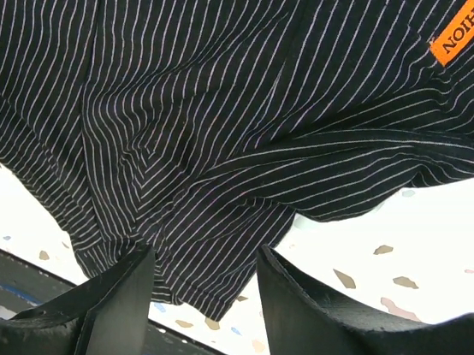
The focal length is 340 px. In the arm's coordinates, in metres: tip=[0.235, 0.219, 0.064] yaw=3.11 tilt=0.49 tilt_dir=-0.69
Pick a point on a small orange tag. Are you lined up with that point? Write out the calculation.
Small orange tag: pixel (453, 38)
Spot straight below the gripper: (233, 206)
Error right in the picture ≈ 0.075 m
Error up in the picture ≈ 0.082 m
Picture right, in the arm's axes = (cos(yaw), sin(yaw)) = (cos(3.11), sin(3.11)) = (-1.000, 0.032)
Picture up, in the arm's axes = (-sin(yaw), cos(yaw)) = (-0.032, -1.000)
Move = error right · picture right + error up · picture up = 0.075 · (-1.000, 0.032) + 0.082 · (-0.032, -1.000) = (-0.078, -0.080) m
Target = tip + move = (0.235, 0.219) + (-0.078, -0.080) = (0.157, 0.139) m
Length of the move = √((-0.078)² + (-0.080)²) = 0.112 m
Lined up (within 0.02 m)? 0.112 ≥ 0.02, so no
